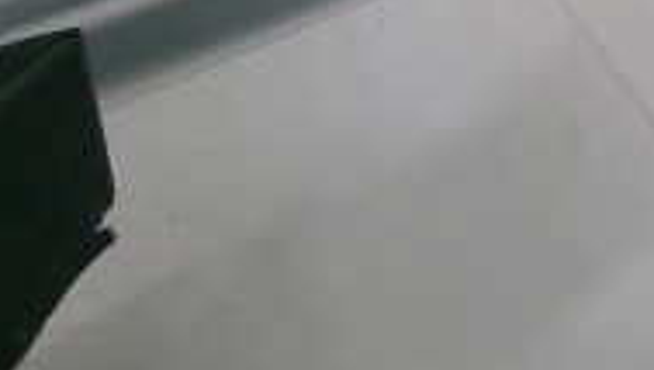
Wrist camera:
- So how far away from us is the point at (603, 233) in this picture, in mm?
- 149 mm
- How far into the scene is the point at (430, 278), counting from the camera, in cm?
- 14.3 cm
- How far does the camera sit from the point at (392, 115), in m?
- 0.154 m
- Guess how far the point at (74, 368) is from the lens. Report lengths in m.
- 0.131 m
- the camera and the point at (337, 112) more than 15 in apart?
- No
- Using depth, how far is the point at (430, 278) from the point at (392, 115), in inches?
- 1.3 in
